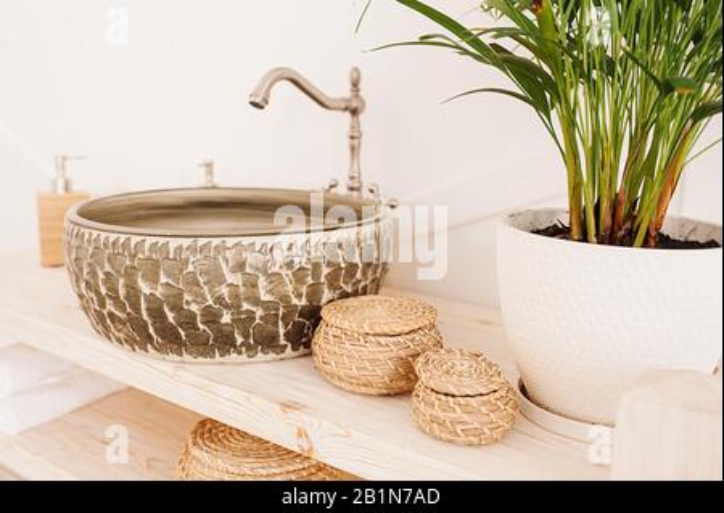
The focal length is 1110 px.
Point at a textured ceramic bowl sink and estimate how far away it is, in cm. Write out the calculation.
Position in the image: (221, 269)
Edges: (73, 275), (385, 259)
Size in pixels = sqrt((385 - 73)^2 + (275 - 259)^2) = 312 px
True size: about 36.2 cm
Depth = focal length * true size / size in pixels = 1110 * 36.2 / 312 = 128.8 cm
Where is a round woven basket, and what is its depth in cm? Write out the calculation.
Position in the image: (245, 459)
Edges: (184, 449), (353, 478)
Size in pixels = sqrt((353 - 184)^2 + (478 - 449)^2) = 171 px
True size: about 20.2 cm
Depth = focal length * true size / size in pixels = 1110 * 20.2 / 171 = 131.1 cm
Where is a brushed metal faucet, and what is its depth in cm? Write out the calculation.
Position in the image: (325, 103)
Edges: (275, 68), (362, 187)
Size in pixels = sqrt((362 - 275)^2 + (187 - 68)^2) = 147 px
True size: about 20.3 cm
Depth = focal length * true size / size in pixels = 1110 * 20.3 / 147 = 153.3 cm
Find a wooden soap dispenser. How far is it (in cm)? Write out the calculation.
Position in the image: (57, 213)
Edges: (47, 266), (66, 155)
Size in pixels = sqrt((66 - 47)^2 + (266 - 155)^2) = 113 px
True size: about 17.9 cm
Depth = focal length * true size / size in pixels = 1110 * 17.9 / 113 = 175.8 cm
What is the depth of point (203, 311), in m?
1.261
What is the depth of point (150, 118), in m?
2.036
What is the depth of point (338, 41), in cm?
168.7
